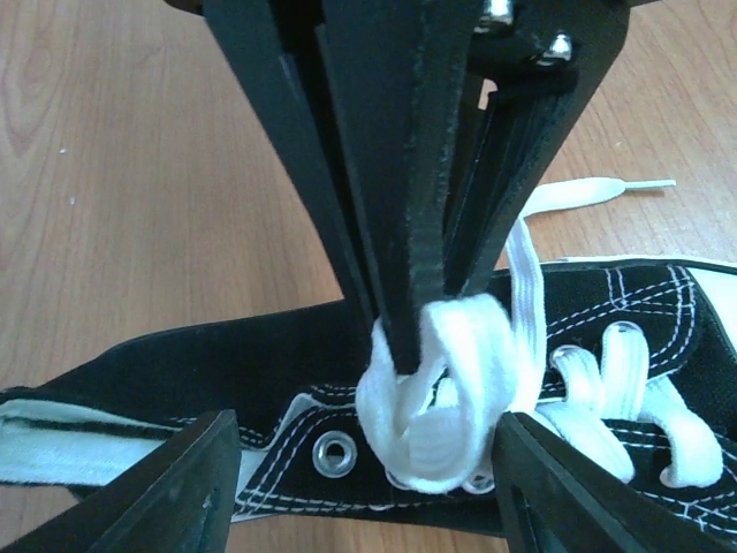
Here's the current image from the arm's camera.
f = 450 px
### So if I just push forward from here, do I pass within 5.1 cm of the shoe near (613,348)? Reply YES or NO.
NO

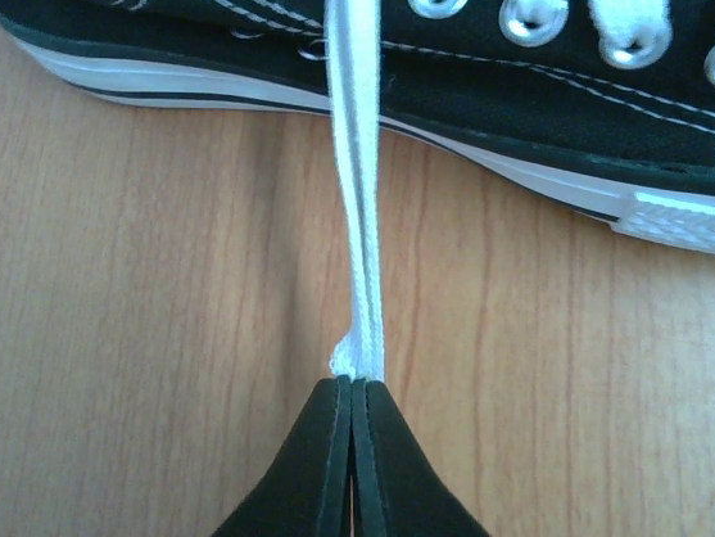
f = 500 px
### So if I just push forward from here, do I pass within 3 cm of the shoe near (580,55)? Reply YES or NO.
NO

